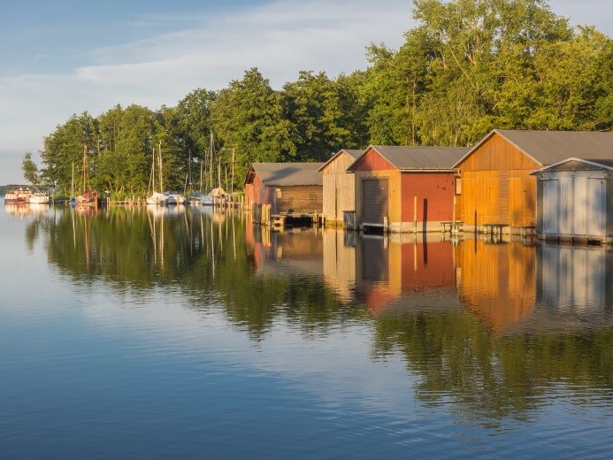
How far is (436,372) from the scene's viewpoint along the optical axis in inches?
578

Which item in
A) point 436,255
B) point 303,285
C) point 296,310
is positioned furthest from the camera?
point 436,255

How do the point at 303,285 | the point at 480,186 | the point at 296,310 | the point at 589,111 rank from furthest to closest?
1. the point at 589,111
2. the point at 480,186
3. the point at 303,285
4. the point at 296,310

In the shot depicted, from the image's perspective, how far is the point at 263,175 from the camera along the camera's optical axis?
256 ft

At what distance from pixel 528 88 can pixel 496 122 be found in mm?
4973

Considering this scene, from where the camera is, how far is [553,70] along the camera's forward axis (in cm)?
7333

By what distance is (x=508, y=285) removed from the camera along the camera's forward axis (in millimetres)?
26310

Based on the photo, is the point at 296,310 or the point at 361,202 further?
the point at 361,202

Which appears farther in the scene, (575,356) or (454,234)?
(454,234)

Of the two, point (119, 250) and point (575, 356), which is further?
point (119, 250)

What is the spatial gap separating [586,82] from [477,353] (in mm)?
58868

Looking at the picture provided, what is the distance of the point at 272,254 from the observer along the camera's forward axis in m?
39.7

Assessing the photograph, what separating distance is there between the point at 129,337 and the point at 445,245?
90.6 ft

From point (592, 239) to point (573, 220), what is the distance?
1540 millimetres

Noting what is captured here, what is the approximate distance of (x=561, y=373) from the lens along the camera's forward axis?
1459cm

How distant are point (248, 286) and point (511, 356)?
1286 centimetres

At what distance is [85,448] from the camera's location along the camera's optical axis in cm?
1093

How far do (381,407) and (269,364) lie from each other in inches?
135

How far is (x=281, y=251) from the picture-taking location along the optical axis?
41.2 m

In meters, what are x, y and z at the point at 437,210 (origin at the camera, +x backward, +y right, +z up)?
(-54.58, 8.69, 1.26)

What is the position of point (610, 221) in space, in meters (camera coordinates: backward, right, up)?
(-40.95, 15.13, 0.42)

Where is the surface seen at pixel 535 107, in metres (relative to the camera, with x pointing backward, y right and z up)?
(-70.81, 19.72, 10.54)

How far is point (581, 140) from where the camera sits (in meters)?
49.1
